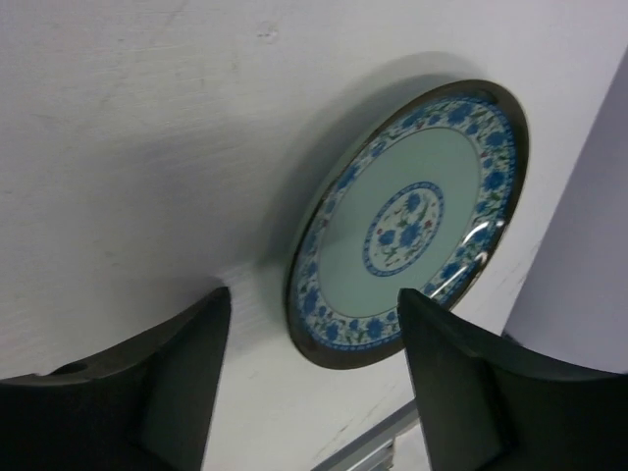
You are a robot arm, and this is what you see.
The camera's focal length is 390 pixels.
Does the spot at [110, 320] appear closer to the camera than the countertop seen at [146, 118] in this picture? no
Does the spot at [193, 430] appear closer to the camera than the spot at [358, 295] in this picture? yes
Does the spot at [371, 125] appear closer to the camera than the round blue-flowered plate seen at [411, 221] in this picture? yes
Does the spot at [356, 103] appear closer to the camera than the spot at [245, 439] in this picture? yes
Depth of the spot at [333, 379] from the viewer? roughly 9.0 in
